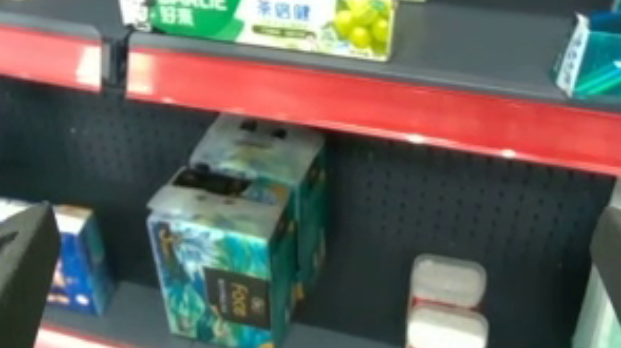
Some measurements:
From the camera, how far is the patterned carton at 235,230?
Estimated at 66.7 centimeters.
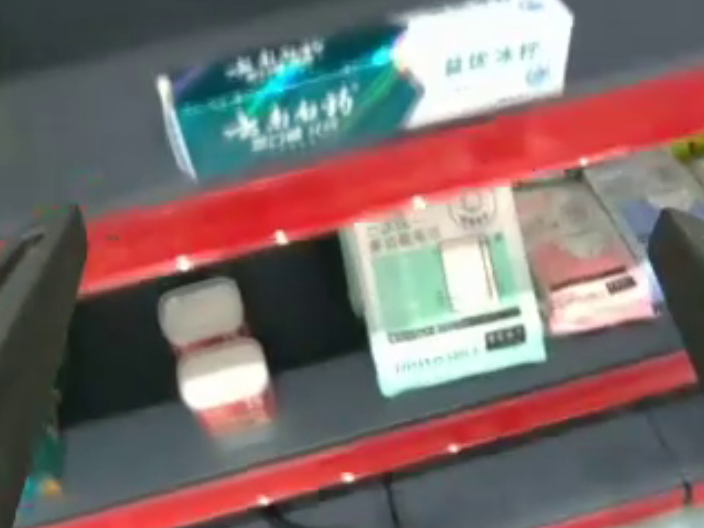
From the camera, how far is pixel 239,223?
Estimated at 40.3 centimeters.
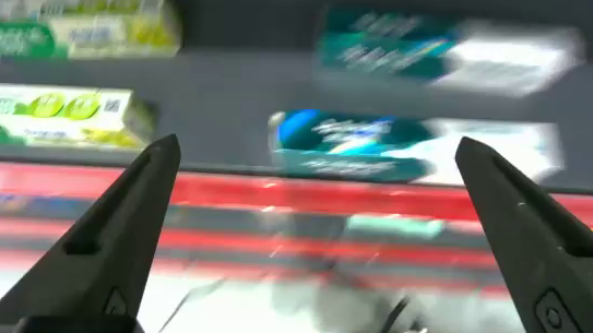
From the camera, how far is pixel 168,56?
Estimated at 36.7 centimeters.
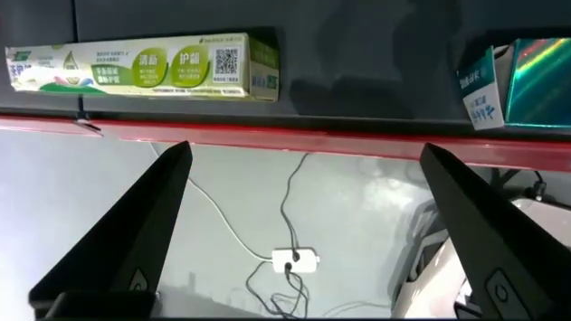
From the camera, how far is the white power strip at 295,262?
Estimated at 118.6 centimeters.
